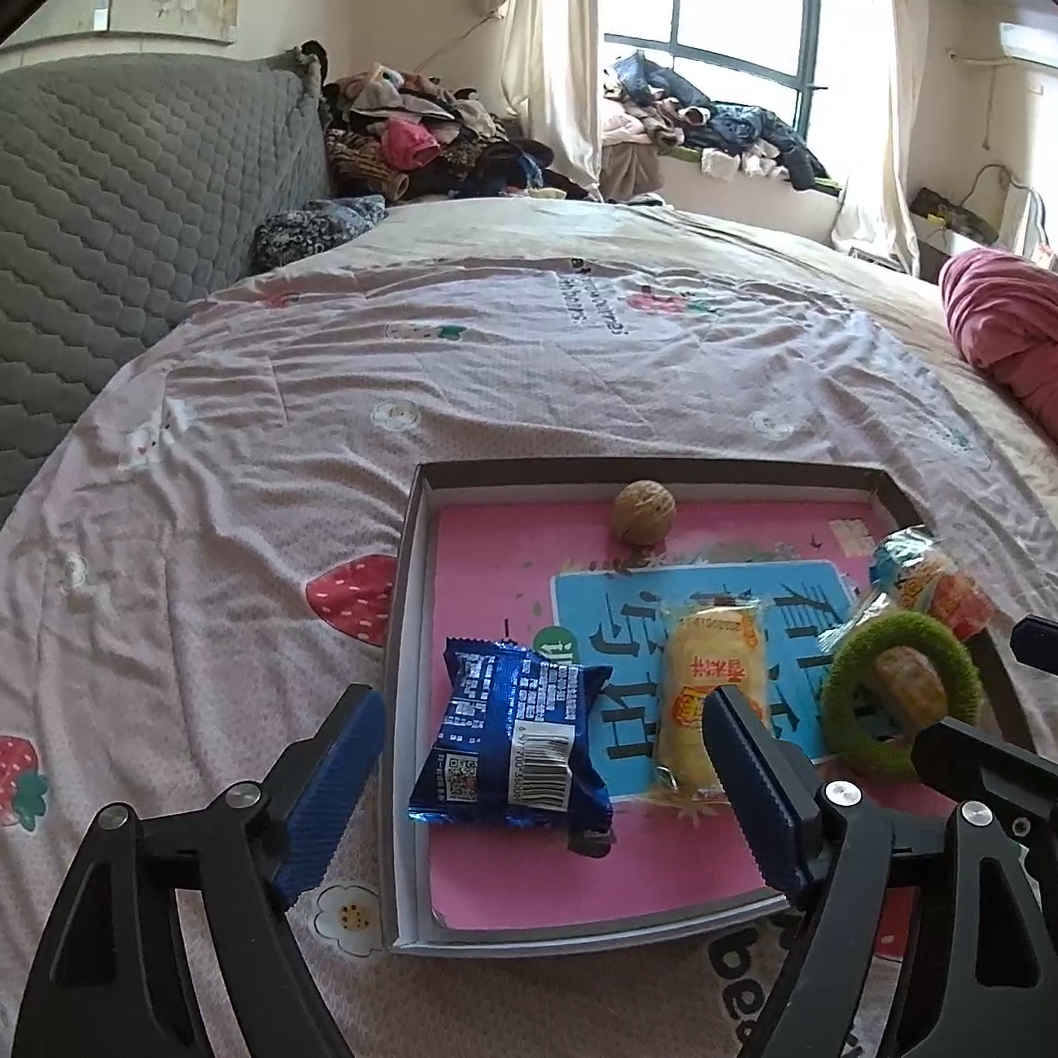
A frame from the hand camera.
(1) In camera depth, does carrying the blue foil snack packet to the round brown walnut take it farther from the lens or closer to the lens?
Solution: Farther
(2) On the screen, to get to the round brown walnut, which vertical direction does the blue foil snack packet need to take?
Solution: Up
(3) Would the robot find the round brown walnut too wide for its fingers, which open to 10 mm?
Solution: Yes
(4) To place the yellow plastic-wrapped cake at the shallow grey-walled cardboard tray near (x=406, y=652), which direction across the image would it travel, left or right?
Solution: Left
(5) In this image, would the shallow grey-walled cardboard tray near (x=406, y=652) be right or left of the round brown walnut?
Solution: Left
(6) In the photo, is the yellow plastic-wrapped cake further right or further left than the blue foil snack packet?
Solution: Right
